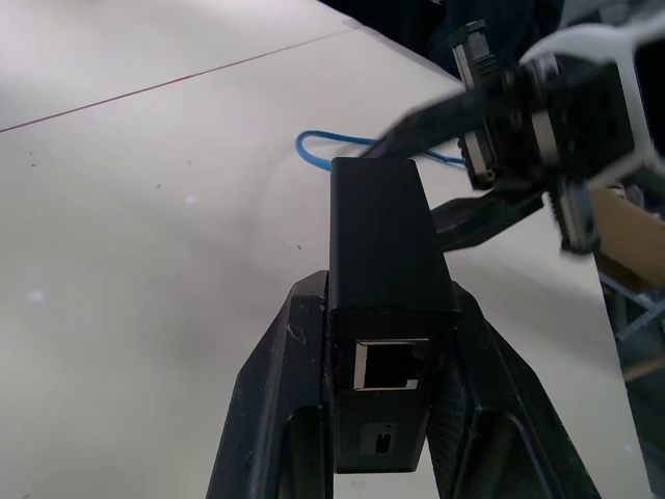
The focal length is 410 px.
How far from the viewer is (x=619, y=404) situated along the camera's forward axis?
0.752ft

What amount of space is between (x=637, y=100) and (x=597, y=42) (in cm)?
2.4

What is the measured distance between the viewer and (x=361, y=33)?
0.638m

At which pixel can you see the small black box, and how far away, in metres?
(383, 282), 0.067 metres

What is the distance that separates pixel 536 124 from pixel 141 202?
0.191 meters

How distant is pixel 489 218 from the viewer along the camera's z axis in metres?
0.148

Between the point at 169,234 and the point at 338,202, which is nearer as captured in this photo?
the point at 338,202

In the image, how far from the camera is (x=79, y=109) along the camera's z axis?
259 millimetres

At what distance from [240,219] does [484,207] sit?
140mm

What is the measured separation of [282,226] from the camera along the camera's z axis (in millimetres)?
246

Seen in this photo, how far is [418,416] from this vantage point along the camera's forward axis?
0.075 m

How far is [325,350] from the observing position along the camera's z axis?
0.224 ft

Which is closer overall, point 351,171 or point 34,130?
point 351,171

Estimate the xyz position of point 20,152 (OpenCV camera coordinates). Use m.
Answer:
(-0.165, -0.052, 0.213)

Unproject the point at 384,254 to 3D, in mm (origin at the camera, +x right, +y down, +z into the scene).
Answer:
(9, 1, 72)

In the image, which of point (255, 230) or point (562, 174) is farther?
point (255, 230)

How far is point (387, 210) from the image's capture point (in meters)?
0.081

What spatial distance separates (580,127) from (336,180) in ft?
0.298
